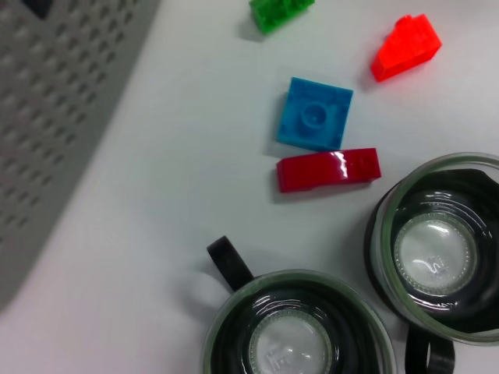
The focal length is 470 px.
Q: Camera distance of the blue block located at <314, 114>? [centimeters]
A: 24.0 cm
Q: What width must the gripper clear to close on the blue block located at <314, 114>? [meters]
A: 0.032 m
